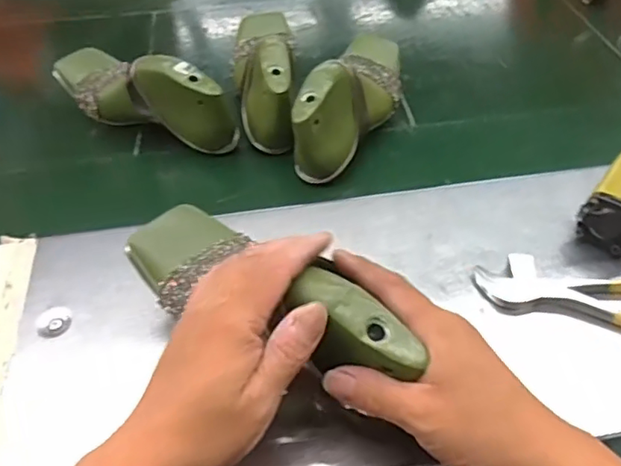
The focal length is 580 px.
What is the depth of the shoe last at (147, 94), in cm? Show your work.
Edges: (52, 74), (239, 129)
True size ~ 21.0 cm
Size in the image = sqrt((239 - 52)**2 + (129 - 74)**2) = 195 px
Depth = focal length * true size / size in the image = 580 * 21.0 / 195 = 62.5 cm
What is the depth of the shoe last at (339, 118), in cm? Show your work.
Edges: (397, 44), (294, 162)
True size ~ 16.8 cm
Size in the image = sqrt((397 - 294)**2 + (162 - 44)**2) = 157 px
Depth = focal length * true size / size in the image = 580 * 16.8 / 157 = 62.1 cm
